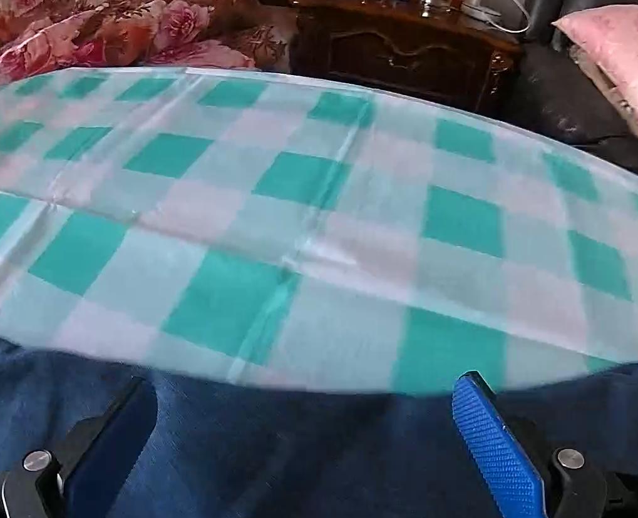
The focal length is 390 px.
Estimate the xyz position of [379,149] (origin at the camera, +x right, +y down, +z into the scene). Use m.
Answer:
(0.047, -0.087, 0.294)

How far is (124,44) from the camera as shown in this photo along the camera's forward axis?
620 mm

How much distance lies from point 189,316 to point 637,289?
30.5 centimetres

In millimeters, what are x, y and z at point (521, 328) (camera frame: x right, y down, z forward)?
(112, 37, 190)

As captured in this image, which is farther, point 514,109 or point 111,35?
point 514,109

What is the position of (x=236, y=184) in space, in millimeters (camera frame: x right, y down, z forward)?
(-56, -50, 255)

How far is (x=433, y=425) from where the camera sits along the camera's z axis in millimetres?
139

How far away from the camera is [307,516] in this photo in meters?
0.12

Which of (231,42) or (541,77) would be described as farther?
(231,42)

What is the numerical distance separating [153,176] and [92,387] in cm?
16.9

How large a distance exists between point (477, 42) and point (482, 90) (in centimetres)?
12.9

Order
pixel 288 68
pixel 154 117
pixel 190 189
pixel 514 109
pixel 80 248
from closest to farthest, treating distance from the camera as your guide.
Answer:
1. pixel 80 248
2. pixel 190 189
3. pixel 154 117
4. pixel 514 109
5. pixel 288 68

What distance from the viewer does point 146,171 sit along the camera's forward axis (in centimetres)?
26.4

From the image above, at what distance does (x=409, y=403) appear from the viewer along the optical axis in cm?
14.5

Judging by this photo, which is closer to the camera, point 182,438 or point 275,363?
point 182,438

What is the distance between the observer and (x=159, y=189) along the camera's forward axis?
0.821 ft

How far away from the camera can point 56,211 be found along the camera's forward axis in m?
0.23

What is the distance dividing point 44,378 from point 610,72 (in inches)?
34.47

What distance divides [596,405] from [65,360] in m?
0.25

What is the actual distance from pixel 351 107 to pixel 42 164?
29.0 centimetres

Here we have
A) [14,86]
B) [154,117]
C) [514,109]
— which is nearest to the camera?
[154,117]

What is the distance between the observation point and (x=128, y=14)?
64.6cm

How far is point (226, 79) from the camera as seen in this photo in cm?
37.7
